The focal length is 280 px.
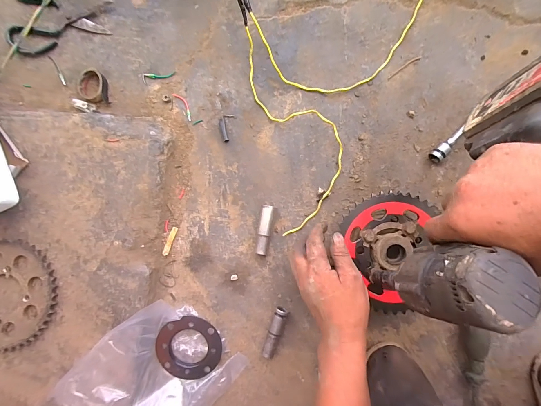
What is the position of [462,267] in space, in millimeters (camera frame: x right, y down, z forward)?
(136, 45, 200)

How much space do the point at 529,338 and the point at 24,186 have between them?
2.715ft

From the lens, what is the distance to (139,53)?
0.49 meters

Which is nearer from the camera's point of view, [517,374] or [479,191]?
[479,191]

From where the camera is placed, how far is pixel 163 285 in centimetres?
46.1

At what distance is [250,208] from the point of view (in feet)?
1.53

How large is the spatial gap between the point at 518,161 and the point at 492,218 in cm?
4.5

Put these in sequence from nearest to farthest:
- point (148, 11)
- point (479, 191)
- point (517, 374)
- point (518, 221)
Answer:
1. point (518, 221)
2. point (479, 191)
3. point (517, 374)
4. point (148, 11)

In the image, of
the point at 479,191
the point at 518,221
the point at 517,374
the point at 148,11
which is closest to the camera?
the point at 518,221

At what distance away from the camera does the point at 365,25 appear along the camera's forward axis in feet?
1.51

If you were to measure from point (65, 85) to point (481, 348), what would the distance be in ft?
2.64

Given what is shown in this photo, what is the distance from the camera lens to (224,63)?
1.573 ft

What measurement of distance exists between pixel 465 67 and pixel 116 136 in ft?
1.86

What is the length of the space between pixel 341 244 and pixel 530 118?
22.4cm

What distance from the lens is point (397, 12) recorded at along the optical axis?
1.504ft

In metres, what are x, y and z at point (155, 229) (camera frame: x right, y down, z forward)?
(-0.185, 0.043, 0.453)

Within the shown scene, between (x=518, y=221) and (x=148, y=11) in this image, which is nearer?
(x=518, y=221)

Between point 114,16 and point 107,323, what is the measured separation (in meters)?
0.52

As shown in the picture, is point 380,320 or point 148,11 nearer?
point 380,320

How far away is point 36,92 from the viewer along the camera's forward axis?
518 millimetres

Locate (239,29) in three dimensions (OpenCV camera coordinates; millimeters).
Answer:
(-52, -294, 479)

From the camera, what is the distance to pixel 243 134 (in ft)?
1.54

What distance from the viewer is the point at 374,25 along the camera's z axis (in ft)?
1.51
